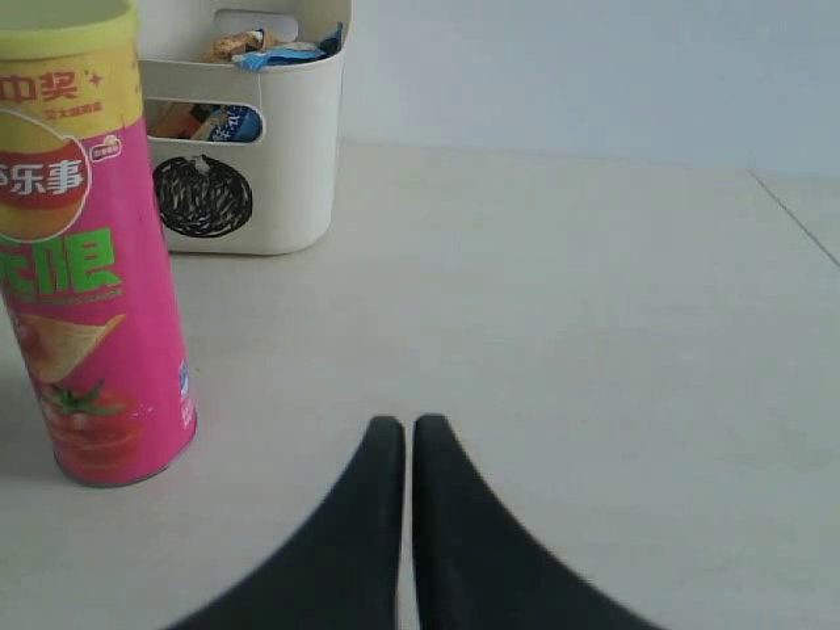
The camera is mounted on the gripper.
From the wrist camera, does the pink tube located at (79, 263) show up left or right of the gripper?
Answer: left
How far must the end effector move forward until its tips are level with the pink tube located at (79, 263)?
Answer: 5.1 inches
